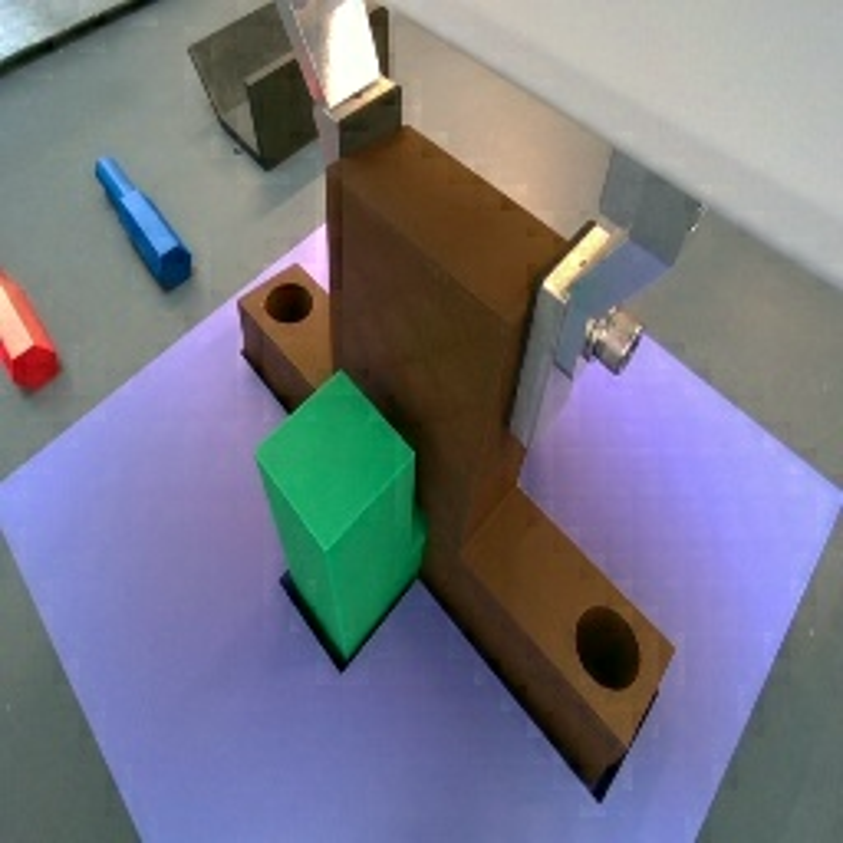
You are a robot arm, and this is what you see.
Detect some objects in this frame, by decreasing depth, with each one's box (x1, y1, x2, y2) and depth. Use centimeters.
blue plastic peg: [95, 158, 191, 290], 30.6 cm
purple square board: [0, 300, 840, 843], 18.4 cm
green rectangular block: [257, 372, 425, 659], 12.9 cm

